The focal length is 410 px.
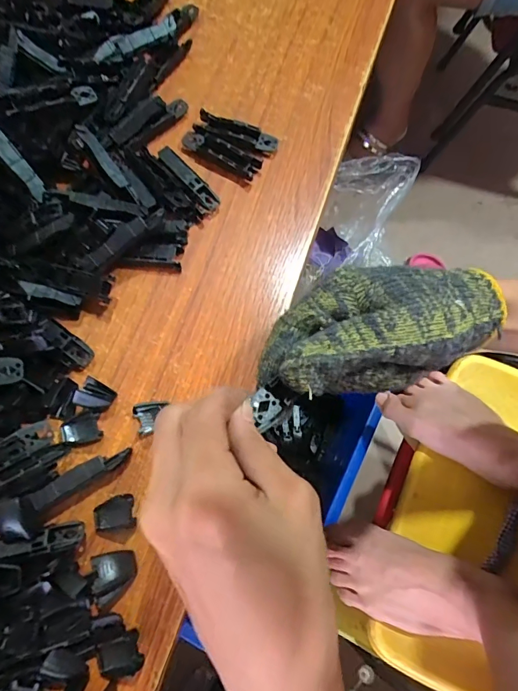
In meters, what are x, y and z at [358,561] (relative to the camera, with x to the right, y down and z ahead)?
(0.098, 0.213, 0.408)

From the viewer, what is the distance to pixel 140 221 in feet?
0.884

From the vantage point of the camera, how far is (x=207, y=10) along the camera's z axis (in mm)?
370

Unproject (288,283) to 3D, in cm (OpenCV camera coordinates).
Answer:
(2.1, -4.4, 29.5)

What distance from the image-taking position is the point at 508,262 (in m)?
1.033

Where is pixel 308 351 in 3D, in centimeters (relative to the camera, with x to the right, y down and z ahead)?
(2.4, 0.3, 20.3)

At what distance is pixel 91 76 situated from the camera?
31.6cm

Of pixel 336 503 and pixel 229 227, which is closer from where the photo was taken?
pixel 229 227

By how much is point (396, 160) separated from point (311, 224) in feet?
1.925

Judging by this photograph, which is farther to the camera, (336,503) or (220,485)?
(336,503)

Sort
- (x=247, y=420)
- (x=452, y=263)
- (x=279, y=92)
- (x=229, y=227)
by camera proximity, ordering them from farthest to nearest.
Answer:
1. (x=452, y=263)
2. (x=279, y=92)
3. (x=229, y=227)
4. (x=247, y=420)

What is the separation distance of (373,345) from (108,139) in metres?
0.253

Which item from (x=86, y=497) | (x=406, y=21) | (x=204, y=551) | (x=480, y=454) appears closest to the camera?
(x=204, y=551)

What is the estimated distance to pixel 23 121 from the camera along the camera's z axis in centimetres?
28.7

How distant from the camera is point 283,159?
1.055 feet

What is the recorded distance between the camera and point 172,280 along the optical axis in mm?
291

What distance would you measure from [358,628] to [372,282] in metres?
0.426

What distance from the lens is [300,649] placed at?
0.458 feet

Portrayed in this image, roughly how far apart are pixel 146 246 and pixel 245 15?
251mm

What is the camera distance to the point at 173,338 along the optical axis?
0.279 meters

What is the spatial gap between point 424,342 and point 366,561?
0.962 feet

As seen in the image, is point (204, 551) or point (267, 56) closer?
point (204, 551)

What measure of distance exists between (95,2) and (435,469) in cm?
54.9
